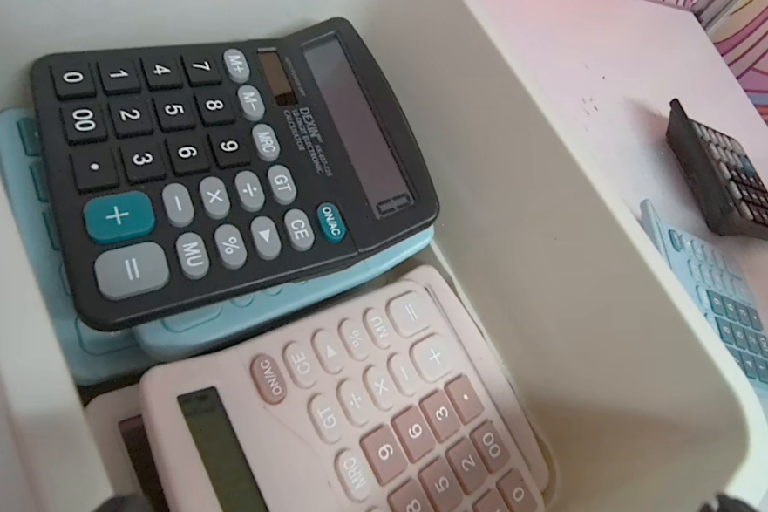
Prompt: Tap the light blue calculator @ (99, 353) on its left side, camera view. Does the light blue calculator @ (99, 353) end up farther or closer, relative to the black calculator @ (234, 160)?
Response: closer

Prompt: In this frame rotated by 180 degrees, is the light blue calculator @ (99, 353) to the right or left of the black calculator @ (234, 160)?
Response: right

